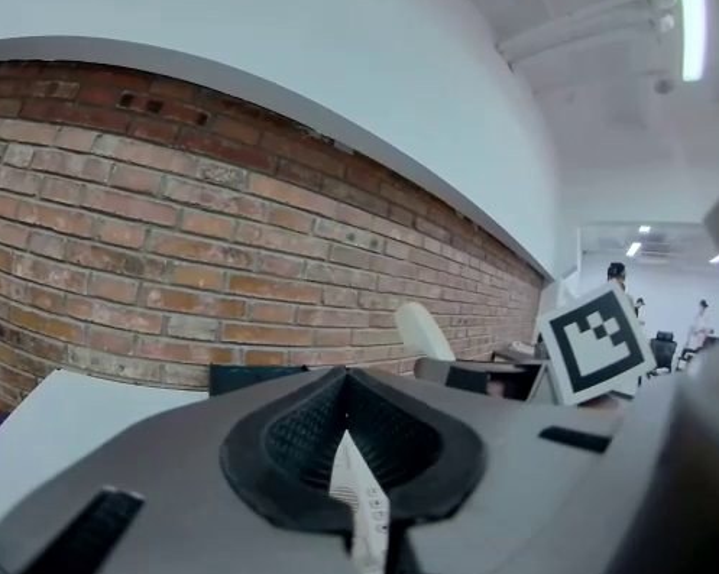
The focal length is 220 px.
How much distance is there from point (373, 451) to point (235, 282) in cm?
47.9

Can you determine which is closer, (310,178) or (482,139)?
(310,178)

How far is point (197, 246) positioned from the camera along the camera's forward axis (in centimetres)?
40.0

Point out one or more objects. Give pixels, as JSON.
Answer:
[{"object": "thin white strip", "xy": [359, 503]}]

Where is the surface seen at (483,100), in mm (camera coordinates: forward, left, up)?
(739, -608, 856)

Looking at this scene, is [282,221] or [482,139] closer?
[282,221]

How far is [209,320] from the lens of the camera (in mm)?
439

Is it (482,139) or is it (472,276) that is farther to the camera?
(472,276)

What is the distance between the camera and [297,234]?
52.6cm

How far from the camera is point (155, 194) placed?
32.5cm

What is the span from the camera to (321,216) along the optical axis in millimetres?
554

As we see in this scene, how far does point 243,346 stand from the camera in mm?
495

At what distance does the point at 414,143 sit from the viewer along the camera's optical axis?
51.7 cm

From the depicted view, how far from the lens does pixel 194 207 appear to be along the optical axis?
380 mm

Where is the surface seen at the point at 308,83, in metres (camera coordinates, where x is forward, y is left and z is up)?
(0.331, 0.101, 0.420)

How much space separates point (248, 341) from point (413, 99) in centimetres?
80.8

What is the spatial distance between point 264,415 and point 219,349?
51.1cm

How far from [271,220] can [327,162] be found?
22.8 cm
